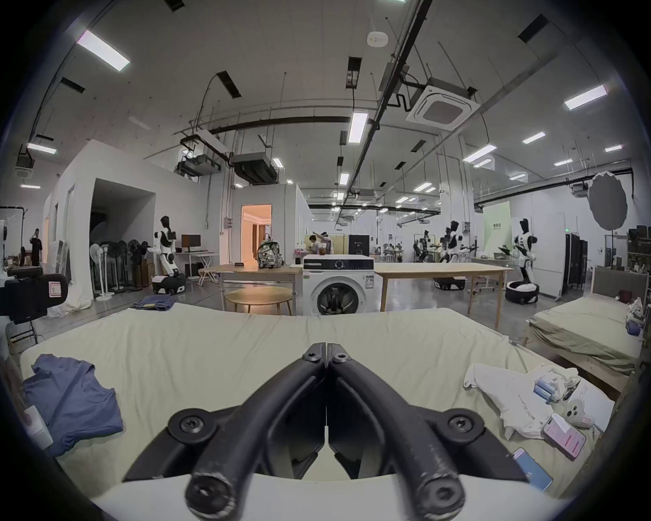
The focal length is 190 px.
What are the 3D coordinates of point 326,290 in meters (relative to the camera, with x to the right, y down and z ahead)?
(0.006, 0.249, 1.605)

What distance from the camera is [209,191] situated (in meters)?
5.560

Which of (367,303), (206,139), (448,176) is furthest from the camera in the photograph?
(448,176)

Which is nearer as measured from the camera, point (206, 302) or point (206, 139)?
point (206, 302)

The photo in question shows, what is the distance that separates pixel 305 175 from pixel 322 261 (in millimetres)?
8291

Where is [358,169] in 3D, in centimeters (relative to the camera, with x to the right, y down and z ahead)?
(115.1, -320.4, 627.7)

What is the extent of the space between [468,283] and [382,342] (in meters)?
4.442

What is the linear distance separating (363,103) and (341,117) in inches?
65.11

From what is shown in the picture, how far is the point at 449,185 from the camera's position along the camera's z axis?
18.253ft

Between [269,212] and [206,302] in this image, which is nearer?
[206,302]

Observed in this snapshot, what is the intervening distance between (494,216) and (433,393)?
5425mm

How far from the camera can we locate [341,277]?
61.07 inches

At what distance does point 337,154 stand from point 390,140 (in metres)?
2.460

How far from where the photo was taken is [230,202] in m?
6.126

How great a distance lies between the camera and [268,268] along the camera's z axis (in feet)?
5.749

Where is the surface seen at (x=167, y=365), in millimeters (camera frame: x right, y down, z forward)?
(-510, 339, 429)

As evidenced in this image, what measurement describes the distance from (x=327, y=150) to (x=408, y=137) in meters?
3.426

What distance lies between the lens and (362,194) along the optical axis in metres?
8.026

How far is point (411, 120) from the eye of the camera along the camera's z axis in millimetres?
2729

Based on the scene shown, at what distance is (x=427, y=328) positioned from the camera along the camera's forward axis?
802 millimetres

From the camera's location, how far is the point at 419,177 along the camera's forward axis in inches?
294.27

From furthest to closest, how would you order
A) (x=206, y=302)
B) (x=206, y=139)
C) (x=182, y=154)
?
1. (x=182, y=154)
2. (x=206, y=139)
3. (x=206, y=302)

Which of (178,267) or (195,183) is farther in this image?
(195,183)
